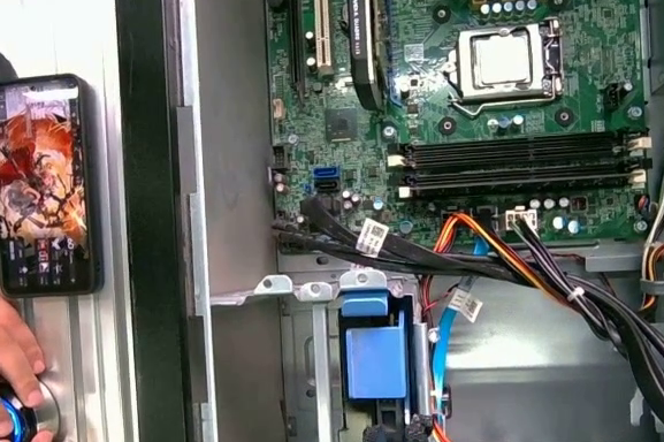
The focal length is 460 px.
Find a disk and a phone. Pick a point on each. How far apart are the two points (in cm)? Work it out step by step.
Disk: pixel (375, 360), depth ≈ 16.8 cm
Phone: pixel (44, 182), depth ≈ 34.5 cm
Difference across the image ≈ 27.0 cm
Depth difference = 34.5 - 16.8 = 17.7 cm
Total distance = sqrt(difference across the image^2 + depth difference^2) = sqrt(27.0^2 + 17.7^2) = 32.3 cm
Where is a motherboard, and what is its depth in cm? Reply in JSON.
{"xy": [485, 113], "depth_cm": 30.0}
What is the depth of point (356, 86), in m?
0.247
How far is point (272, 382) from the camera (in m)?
0.302
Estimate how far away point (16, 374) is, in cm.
33.4
